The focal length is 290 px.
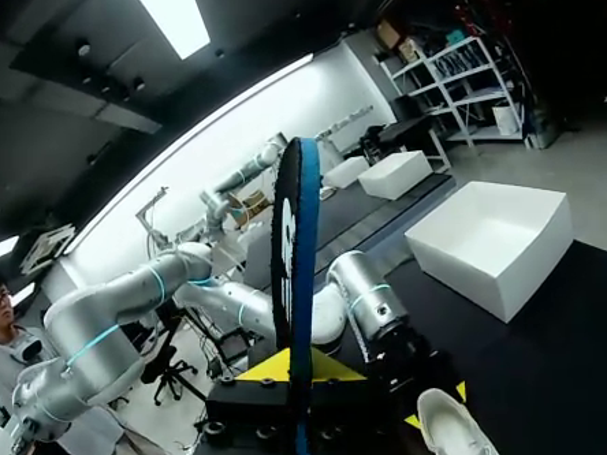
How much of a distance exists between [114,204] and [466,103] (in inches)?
228.86

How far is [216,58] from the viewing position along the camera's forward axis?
4051 millimetres

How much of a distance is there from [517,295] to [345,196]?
1738mm

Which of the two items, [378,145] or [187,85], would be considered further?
[187,85]

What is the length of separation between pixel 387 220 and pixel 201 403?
2.240 m

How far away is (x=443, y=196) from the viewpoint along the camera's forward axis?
1.317 meters

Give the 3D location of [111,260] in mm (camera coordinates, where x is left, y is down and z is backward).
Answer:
(3640, 568, -4547)

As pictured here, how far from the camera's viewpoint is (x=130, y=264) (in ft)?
15.079

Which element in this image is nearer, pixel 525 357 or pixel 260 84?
pixel 525 357

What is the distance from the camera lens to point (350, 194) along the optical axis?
6.814 feet

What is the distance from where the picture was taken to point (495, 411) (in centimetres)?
33.1

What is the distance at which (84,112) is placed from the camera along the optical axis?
2.148 metres

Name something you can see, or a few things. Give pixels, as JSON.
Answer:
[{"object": "insole", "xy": [293, 250]}]

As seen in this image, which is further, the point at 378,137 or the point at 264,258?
the point at 378,137

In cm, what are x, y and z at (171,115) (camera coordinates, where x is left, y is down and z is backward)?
(224.7, -195.3, -430.3)

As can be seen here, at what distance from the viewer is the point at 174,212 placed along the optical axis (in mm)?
4587

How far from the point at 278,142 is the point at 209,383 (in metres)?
2.251

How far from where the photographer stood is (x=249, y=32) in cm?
383.9
